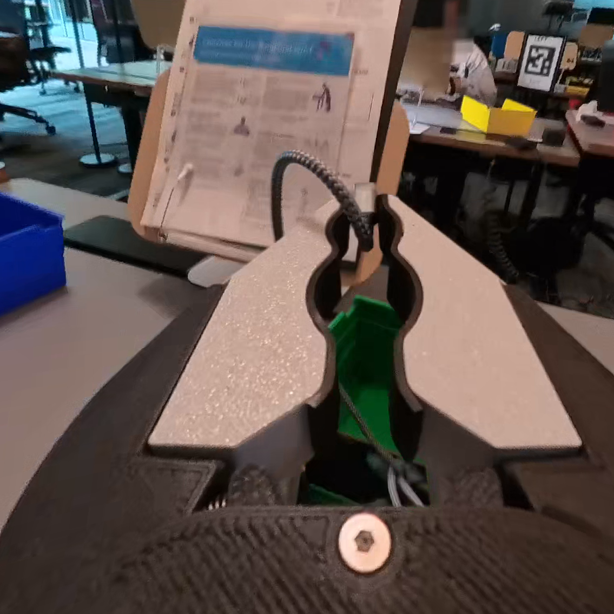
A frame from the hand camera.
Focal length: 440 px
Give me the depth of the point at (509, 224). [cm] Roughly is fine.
242 centimetres
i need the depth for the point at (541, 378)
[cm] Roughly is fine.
7 centimetres
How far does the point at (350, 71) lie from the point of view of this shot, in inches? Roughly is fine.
19 inches
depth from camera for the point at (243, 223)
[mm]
534 millimetres
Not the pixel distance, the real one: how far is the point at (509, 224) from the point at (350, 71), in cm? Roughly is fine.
228 centimetres
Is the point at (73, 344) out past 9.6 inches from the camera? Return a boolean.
True
